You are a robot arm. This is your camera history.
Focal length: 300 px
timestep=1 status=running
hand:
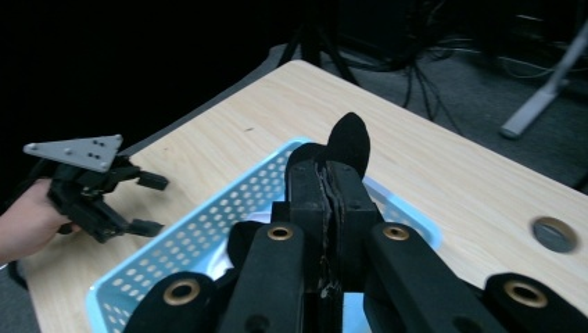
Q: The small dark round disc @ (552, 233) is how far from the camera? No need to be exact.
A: 376 millimeters or so.
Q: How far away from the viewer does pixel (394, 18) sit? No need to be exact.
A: Maybe 1494 millimeters.
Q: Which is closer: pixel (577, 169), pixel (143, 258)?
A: Pixel (143, 258) is nearer.
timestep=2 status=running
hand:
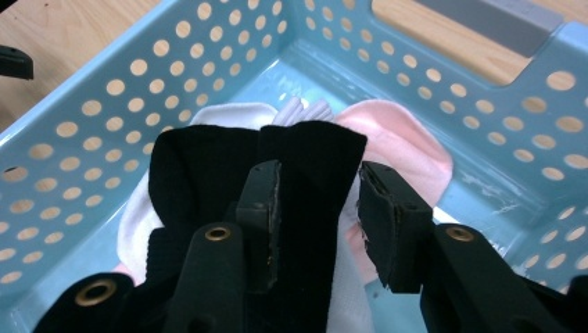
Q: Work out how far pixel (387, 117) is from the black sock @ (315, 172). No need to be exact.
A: Roughly 88 millimeters.
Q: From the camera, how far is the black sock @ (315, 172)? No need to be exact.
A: Approximately 112 millimeters.
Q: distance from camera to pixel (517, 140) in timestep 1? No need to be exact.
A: It's 1246 millimeters away.
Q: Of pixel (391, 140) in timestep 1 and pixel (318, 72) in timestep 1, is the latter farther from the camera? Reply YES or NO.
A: YES
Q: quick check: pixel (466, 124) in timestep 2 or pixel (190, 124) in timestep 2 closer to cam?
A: Pixel (466, 124) in timestep 2, by the look of it.
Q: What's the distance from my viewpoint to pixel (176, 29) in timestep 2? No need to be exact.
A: Depth: 154 millimeters.
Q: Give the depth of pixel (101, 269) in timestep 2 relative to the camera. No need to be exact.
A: Roughly 187 millimeters.
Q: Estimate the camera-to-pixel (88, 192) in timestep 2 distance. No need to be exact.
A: Estimated at 173 millimeters.
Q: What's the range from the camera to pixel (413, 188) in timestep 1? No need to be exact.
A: Close to 427 millimeters.
